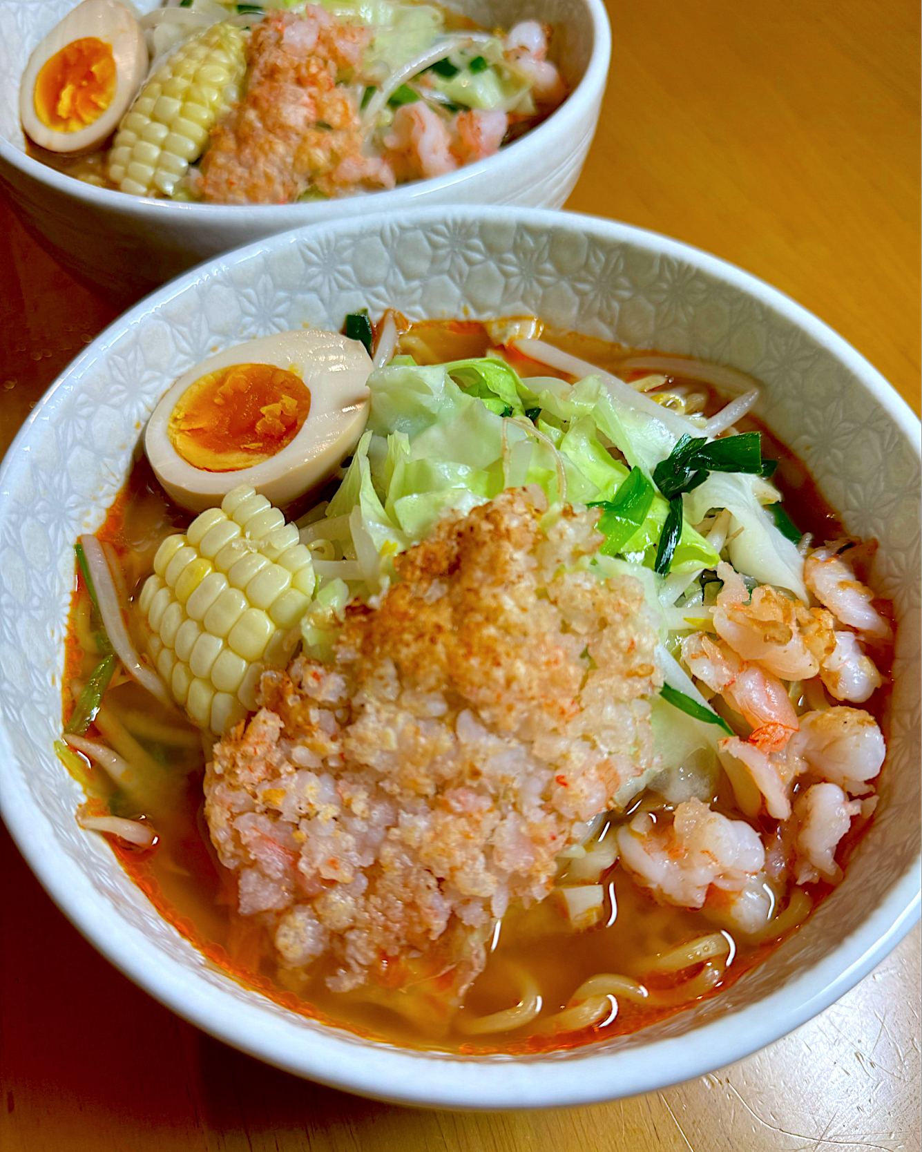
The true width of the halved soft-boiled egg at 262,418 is 4.0 centimetres.
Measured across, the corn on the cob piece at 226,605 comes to 3.4 centimetres.
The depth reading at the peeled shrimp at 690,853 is 25.5 centimetres.
